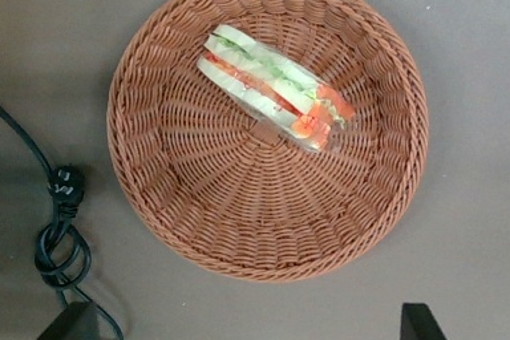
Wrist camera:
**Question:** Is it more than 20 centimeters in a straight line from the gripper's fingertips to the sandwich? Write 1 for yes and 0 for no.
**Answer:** 1

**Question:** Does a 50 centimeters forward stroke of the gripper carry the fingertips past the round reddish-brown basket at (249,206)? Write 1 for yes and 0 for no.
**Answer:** 1

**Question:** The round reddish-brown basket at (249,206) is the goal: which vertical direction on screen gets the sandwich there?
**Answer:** Down.

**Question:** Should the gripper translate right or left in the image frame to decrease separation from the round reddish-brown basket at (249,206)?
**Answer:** Left.

